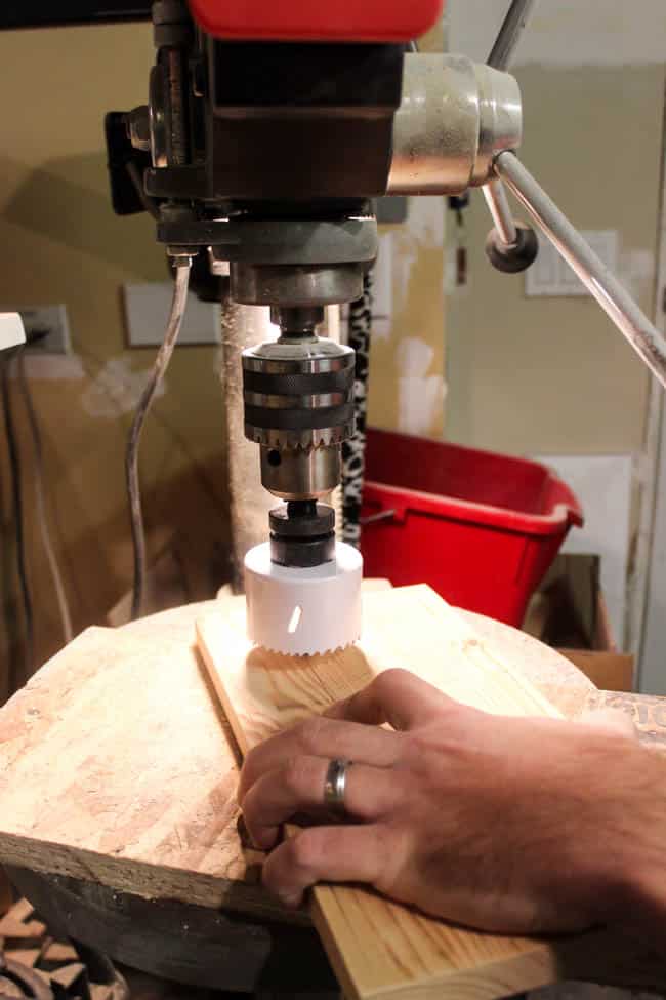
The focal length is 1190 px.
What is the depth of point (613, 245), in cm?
156.1
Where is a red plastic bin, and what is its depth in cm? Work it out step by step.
Location: (461, 521)
Opposite edges: (365, 488), (555, 554)
Size in the image = √((555 − 365)² + (554 − 488)²) = 201 px
Real size ≈ 21.0 cm
Depth = focal length × real size ÷ size in the image = 1190 × 21.0 ÷ 201 = 124.3 cm
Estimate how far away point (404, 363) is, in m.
1.33
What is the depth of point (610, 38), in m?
1.46
